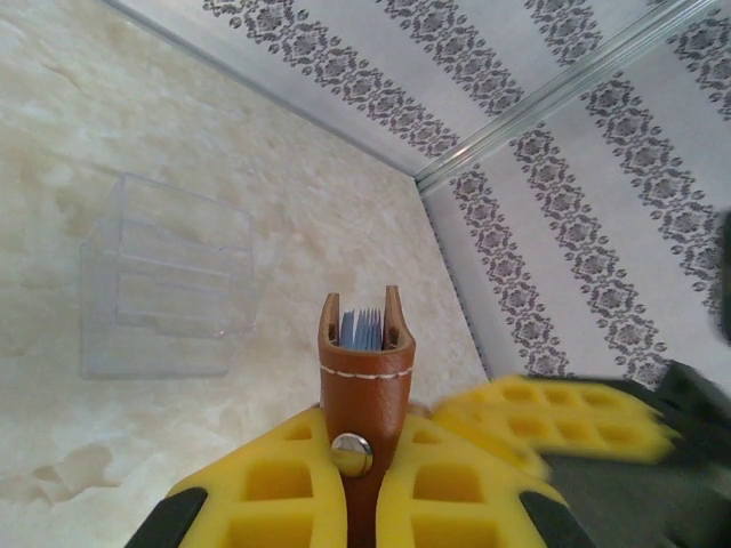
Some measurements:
Which is at a greater distance from the camera, the spot at (x=90, y=307) or the spot at (x=326, y=59)? Reply in plain English. Measured from the camera, the farther of the spot at (x=90, y=307) and the spot at (x=326, y=59) is the spot at (x=326, y=59).
I'd like the distance from the camera to the spot at (x=554, y=162). (Unit: centimeters) Reply in plain English. From where the picture was taken, the spot at (x=554, y=162) is about 77.1 centimetres away.
In this picture, how far from the camera is the spot at (x=384, y=438) (centimeters)? Reply in plain English. The spot at (x=384, y=438) sits 7.1 centimetres from the camera.
Which is nearest the camera out of the spot at (x=375, y=502) and the spot at (x=141, y=443)? Reply in plain English. Weighing the spot at (x=375, y=502) against the spot at (x=141, y=443) for camera distance, the nearer is the spot at (x=375, y=502).
Give me the range from the camera to the spot at (x=669, y=49). (Unit: centimeters) Reply in plain English. In camera coordinates, the spot at (x=669, y=49) has a depth of 67.9 centimetres.
